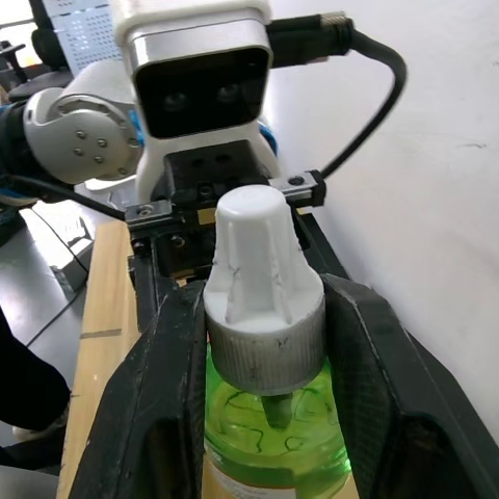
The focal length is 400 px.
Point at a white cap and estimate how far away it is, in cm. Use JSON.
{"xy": [263, 280], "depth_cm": 8.2}
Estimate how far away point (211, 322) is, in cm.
8.5
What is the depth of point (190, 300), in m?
0.084
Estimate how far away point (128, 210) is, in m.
0.147
